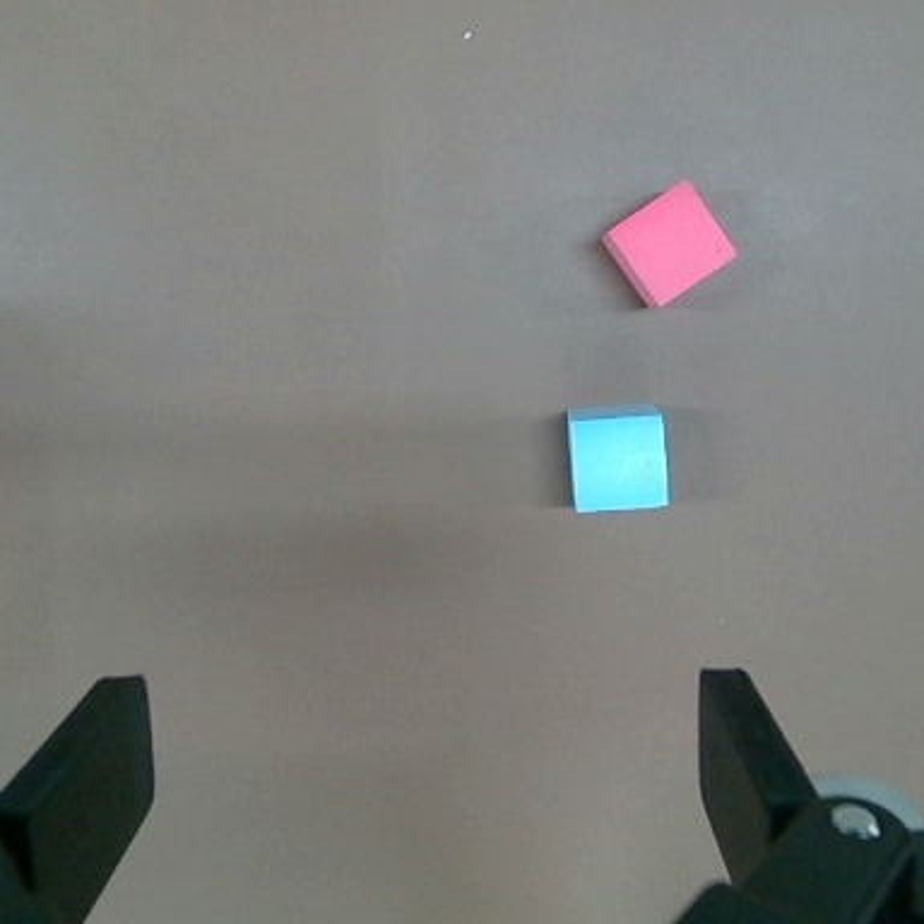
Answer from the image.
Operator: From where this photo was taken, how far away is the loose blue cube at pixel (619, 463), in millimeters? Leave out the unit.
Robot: 597
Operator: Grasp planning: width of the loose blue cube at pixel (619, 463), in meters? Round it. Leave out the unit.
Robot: 0.06
